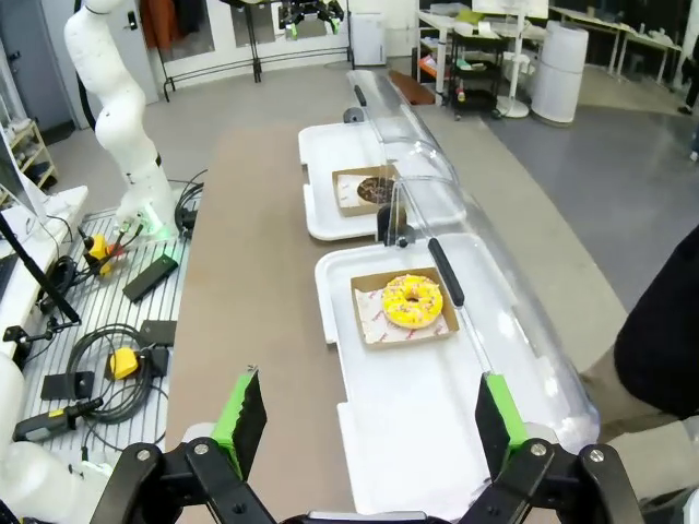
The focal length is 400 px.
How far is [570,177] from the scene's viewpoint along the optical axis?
92.94 inches

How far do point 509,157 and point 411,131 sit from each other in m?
2.15

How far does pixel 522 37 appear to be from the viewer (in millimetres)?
2804

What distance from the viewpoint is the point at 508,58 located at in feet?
9.54

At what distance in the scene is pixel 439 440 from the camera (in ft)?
1.54

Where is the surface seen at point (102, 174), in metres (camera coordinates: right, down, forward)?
(-1.998, -0.786, 2.693)

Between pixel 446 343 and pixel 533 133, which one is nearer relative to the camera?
pixel 446 343

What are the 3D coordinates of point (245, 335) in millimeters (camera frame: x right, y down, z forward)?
(-167, 101, 608)

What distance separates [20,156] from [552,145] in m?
4.22

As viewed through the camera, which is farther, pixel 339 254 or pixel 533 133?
pixel 533 133

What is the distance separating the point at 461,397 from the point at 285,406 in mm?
242

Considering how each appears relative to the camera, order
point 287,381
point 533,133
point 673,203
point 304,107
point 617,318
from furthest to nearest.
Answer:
point 304,107, point 533,133, point 673,203, point 617,318, point 287,381

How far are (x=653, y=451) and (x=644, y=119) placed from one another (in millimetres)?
3572

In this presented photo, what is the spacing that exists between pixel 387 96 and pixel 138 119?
0.59 m

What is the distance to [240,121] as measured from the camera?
3029 millimetres

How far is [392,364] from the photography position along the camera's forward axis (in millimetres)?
555

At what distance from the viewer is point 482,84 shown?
9.985 feet

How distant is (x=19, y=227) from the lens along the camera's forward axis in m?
0.99

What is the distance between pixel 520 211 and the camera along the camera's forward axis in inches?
83.99

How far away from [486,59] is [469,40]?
373 millimetres

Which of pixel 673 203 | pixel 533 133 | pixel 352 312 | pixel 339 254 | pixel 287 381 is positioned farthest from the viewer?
pixel 533 133

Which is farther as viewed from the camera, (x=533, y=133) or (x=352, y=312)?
(x=533, y=133)

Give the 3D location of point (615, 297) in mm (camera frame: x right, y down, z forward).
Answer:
(1327, 129, 1682)
